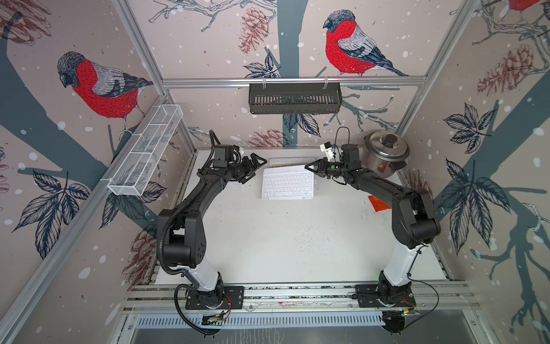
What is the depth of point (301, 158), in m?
1.117
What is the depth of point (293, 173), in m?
0.908
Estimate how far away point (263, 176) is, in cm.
98.3
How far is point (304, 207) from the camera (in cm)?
98.9
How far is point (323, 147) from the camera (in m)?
0.873
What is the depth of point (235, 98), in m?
1.035
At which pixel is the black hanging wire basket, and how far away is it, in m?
(304, 97), 1.078 m
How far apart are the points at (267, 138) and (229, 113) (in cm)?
26.2
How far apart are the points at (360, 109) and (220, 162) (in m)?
0.783
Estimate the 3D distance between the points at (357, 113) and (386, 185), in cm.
61.4
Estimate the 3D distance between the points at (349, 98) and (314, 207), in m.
0.568
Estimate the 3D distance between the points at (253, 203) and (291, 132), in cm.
46.9
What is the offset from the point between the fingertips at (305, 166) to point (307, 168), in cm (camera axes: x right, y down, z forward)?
0.7, 0.7, -1.5
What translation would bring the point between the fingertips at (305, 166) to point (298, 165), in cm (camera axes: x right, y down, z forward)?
-3.1, -0.5, 0.2
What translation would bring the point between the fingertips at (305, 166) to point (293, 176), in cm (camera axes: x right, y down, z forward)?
-5.1, 4.0, 1.5
